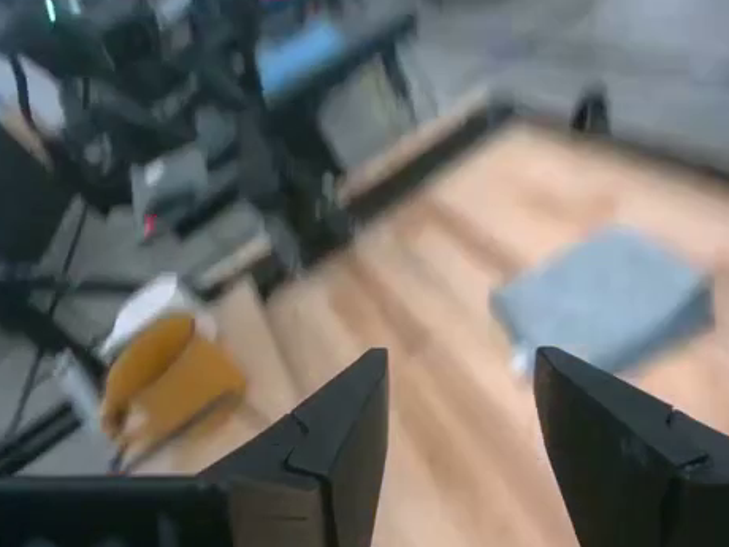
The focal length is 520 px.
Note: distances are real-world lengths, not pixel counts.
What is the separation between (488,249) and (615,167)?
18.5 centimetres

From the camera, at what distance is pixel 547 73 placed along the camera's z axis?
277.5 centimetres

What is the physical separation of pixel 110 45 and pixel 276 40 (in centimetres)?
107.6

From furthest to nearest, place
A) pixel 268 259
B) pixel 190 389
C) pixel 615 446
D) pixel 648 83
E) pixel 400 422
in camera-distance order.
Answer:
1. pixel 648 83
2. pixel 268 259
3. pixel 190 389
4. pixel 400 422
5. pixel 615 446

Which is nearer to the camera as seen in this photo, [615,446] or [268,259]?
[615,446]

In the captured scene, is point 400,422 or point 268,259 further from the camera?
point 268,259

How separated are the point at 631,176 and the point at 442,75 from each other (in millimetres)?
3189

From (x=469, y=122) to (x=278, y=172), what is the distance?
33.8 centimetres

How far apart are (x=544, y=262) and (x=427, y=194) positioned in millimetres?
287

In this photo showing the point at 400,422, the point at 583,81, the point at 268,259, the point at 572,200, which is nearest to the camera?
the point at 400,422

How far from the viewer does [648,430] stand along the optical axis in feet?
0.210

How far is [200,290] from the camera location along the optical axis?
0.796 m

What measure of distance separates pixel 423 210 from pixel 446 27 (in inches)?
155.73

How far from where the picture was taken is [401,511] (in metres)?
0.425

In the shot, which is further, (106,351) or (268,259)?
(268,259)

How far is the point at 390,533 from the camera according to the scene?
417 millimetres

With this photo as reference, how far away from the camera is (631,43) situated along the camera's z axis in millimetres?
2539

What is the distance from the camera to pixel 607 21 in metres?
2.839

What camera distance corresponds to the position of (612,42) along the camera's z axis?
104.51 inches

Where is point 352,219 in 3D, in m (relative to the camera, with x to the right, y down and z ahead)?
(-0.016, -0.081, 0.781)

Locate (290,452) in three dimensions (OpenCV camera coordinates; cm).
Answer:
(-0.9, 2.2, 6.4)

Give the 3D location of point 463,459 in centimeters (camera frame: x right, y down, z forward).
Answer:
(8.5, 15.8, 43.0)

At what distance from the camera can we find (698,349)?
389 mm
